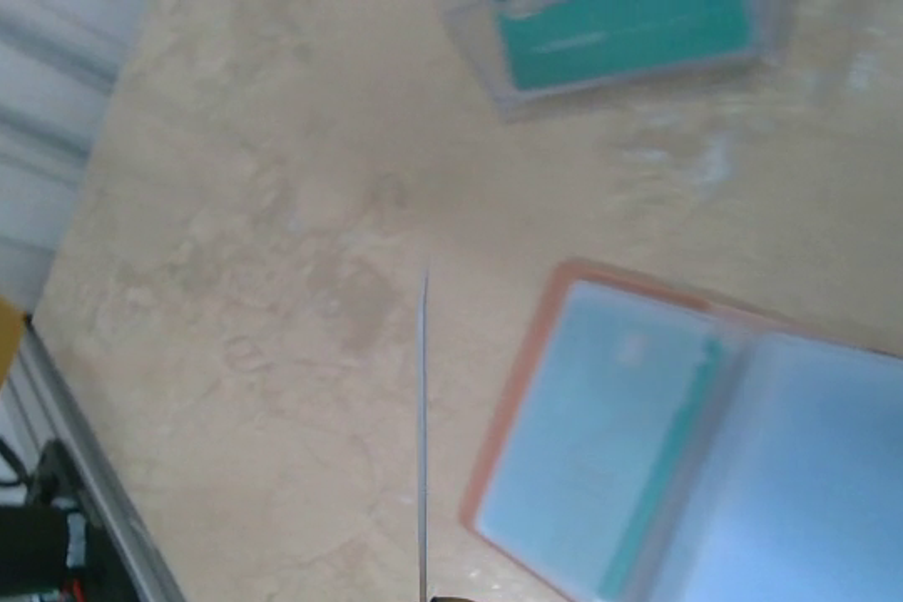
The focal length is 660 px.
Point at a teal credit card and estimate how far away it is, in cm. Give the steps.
Pixel: (559, 42)
Edges: (504, 45), (755, 45)
Apparent span = 755 − 504 = 251 px
Real span ≈ 8.7 cm
Distance = focal length × real span / apparent span = 660 × 8.7 / 251 = 22.9 cm
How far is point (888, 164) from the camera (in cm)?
17.7
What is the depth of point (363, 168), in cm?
32.5
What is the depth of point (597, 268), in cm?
23.1
